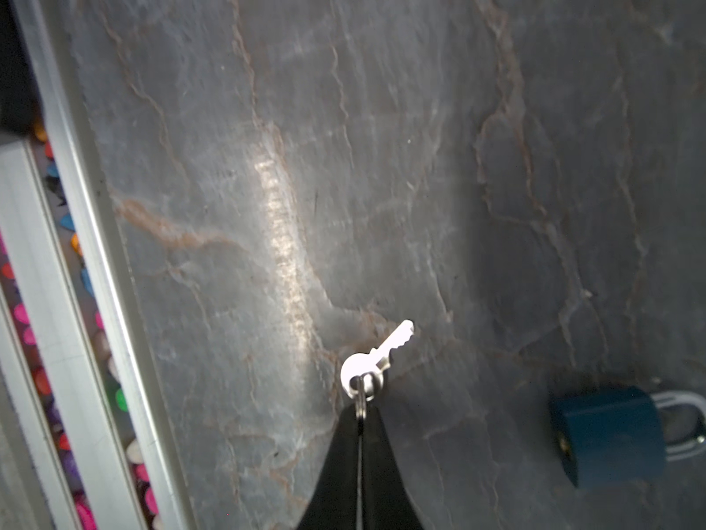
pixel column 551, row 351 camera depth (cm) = 9
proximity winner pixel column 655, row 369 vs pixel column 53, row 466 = pixel column 655, row 369
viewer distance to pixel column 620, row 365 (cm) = 9
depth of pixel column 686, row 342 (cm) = 9
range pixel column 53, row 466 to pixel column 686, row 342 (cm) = 23
